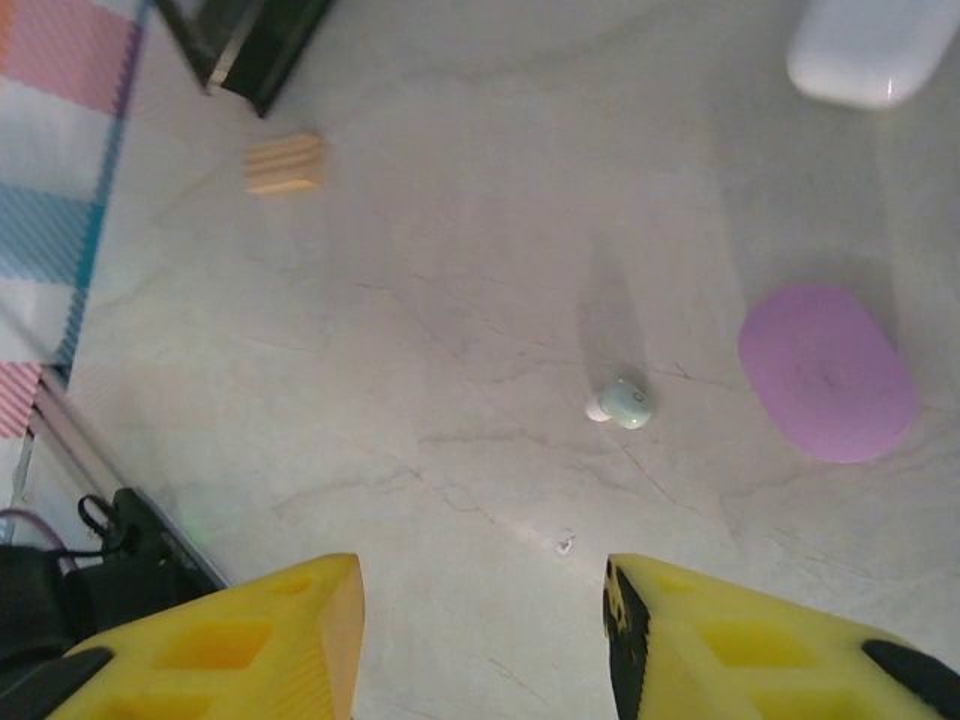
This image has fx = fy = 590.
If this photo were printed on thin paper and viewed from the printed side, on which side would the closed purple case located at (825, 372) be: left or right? right
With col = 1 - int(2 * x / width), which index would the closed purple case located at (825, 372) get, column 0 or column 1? column 0
